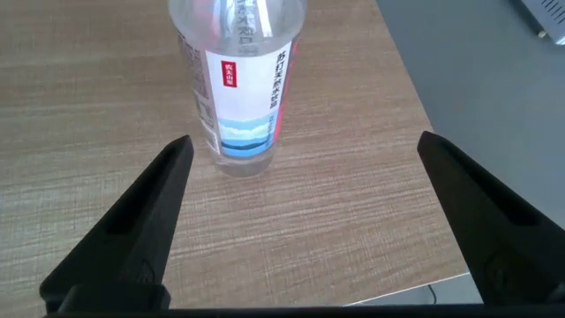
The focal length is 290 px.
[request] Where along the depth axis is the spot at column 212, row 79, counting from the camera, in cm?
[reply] 12.5 cm
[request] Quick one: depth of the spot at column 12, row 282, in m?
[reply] 0.183 m
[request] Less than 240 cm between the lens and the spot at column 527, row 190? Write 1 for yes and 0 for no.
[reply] 1
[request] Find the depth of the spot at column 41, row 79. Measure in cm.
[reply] 24.4 cm
